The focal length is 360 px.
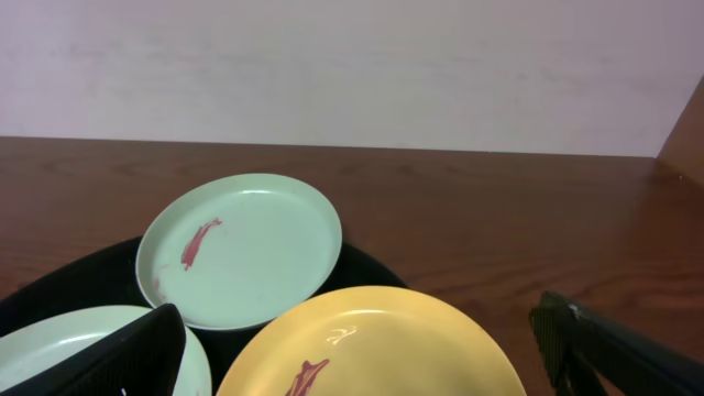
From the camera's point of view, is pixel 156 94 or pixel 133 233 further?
pixel 156 94

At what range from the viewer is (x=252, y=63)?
546 millimetres

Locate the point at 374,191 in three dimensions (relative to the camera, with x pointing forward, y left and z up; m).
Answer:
(0.494, -0.036, 0.006)

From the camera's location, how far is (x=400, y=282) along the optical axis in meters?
0.322

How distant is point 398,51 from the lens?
54.3cm

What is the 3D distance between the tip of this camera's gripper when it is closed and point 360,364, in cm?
16.8

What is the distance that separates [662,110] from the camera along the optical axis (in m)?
0.602

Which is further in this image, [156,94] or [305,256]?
[156,94]

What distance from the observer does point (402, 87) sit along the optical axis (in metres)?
0.573

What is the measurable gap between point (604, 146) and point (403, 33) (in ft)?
1.387

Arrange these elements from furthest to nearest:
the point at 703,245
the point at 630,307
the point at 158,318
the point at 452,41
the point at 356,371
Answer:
the point at 452,41 > the point at 703,245 > the point at 630,307 > the point at 356,371 > the point at 158,318

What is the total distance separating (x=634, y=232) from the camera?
1.429 feet

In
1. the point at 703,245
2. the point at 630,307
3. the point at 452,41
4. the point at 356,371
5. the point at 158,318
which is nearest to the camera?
the point at 158,318

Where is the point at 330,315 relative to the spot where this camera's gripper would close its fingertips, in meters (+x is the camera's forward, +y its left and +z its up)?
(0.169, 0.013, -0.053)

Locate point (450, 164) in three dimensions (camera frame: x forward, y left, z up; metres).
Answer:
(0.586, -0.167, 0.053)

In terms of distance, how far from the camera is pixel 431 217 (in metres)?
0.445

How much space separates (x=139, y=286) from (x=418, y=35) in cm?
48.4

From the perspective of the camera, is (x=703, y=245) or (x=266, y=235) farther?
(x=703, y=245)

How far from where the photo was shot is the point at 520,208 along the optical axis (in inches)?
18.64

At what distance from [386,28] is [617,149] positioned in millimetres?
475

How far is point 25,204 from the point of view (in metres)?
0.427

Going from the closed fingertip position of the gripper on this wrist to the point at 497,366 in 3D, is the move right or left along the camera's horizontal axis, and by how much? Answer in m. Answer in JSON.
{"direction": "right", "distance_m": 0.094}

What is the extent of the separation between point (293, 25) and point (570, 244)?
46.8cm

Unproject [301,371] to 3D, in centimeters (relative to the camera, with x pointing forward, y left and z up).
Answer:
(23.8, 3.1, -11.7)

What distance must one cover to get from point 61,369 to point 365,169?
49.9 centimetres

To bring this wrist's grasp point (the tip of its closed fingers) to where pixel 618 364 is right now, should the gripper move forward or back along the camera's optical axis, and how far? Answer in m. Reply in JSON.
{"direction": "back", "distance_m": 0.029}

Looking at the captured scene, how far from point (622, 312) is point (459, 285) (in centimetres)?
14.5
